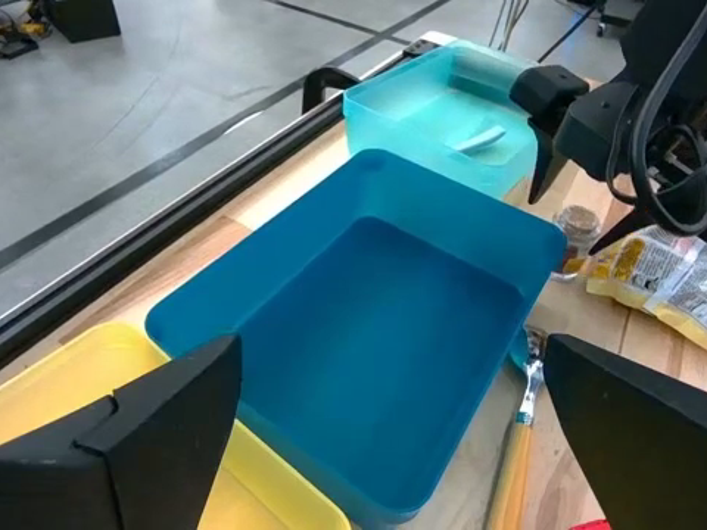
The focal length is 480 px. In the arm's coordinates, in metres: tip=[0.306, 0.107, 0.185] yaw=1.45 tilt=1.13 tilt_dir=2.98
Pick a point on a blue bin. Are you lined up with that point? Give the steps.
Blue bin: pixel (366, 326)
Spot straight below the gripper: below the picture
Offset right in the picture ~ 0.013 m
Offset up in the picture ~ 0.165 m
Picture right, in the arm's axes = (cos(yaw), sin(yaw)) = (cos(1.45), sin(1.45)) = (0.121, 0.993)
Picture up, in the arm's axes = (-sin(yaw), cos(yaw)) = (-0.993, 0.121)
Move = offset right * picture right + offset up * picture up = 0.013 * (0.121, 0.993) + 0.165 * (-0.993, 0.121) = (-0.162, 0.033) m
New position = tip + move = (0.306, 0.107) + (-0.162, 0.033) = (0.144, 0.140) m
Length of the move = sqrt((-0.162)**2 + 0.033**2) = 0.165 m
Lined up (within 0.02 m)? 0.165 >= 0.02, so no
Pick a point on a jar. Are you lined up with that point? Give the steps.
Jar: pixel (578, 227)
Spot straight below the gripper: below the picture
Offset right in the picture ~ 0.184 m
Offset up in the picture ~ 0.236 m
Picture right, in the arm's axes = (cos(yaw), sin(yaw)) = (cos(1.45), sin(1.45)) = (0.121, 0.993)
Picture up, in the arm's axes = (-sin(yaw), cos(yaw)) = (-0.993, 0.121)
Move = offset right * picture right + offset up * picture up = 0.184 * (0.121, 0.993) + 0.236 * (-0.993, 0.121) = (-0.212, 0.211) m
New position = tip + move = (0.306, 0.107) + (-0.212, 0.211) = (0.094, 0.318) m
Length of the move = sqrt((-0.212)**2 + 0.211**2) = 0.299 m
Lined up (within 0.02 m)? 0.299 >= 0.02, so no
